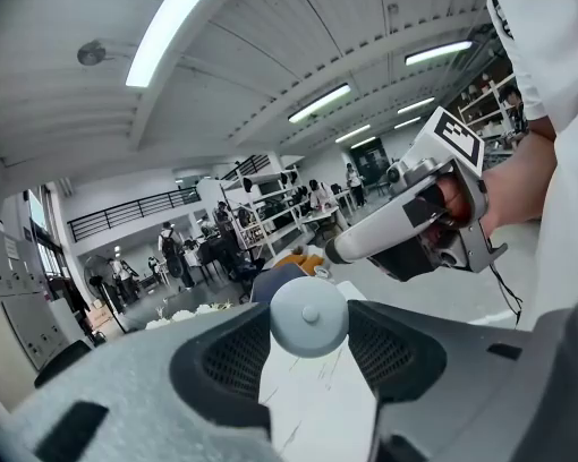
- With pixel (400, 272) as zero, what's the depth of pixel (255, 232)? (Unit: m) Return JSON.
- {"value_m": 3.22}
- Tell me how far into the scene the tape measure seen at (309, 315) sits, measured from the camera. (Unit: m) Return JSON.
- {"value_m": 0.09}
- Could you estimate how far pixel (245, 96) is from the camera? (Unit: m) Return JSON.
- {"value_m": 2.12}
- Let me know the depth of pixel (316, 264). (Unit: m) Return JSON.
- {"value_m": 2.46}
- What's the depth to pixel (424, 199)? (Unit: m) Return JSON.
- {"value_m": 0.12}
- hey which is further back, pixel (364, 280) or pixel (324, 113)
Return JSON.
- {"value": "pixel (324, 113)"}
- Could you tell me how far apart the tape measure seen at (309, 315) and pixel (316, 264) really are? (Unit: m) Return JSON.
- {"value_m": 2.44}
